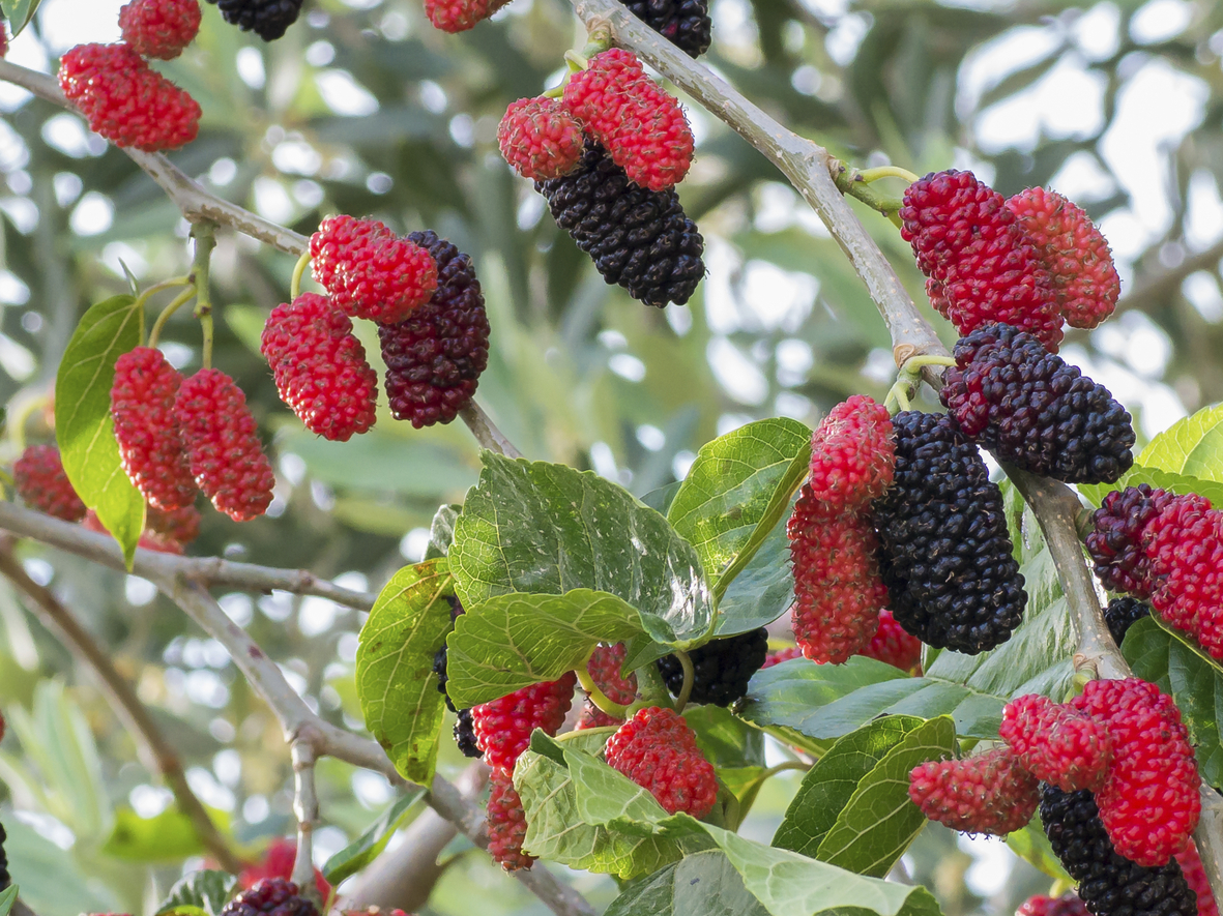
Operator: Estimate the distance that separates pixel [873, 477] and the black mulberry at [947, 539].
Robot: It comes to 1.0 centimeters.
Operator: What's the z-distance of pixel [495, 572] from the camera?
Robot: It's about 33.3 centimeters away.
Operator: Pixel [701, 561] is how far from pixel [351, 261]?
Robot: Somewhere around 5.3 centimeters.
